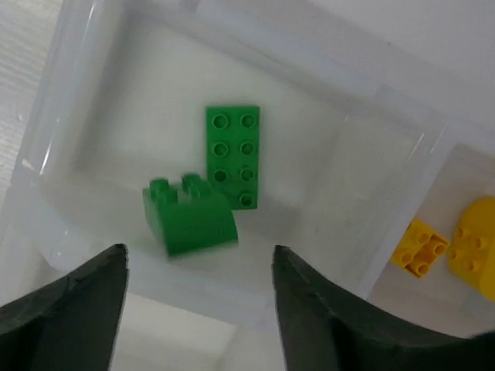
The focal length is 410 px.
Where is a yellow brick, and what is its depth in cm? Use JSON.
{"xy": [420, 247], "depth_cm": 25.9}
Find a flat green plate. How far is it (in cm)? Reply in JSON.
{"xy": [235, 155], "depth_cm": 24.3}
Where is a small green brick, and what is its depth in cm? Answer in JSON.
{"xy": [189, 216], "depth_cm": 17.3}
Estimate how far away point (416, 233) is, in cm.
25.4
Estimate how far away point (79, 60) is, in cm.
18.8
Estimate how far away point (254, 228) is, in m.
0.27
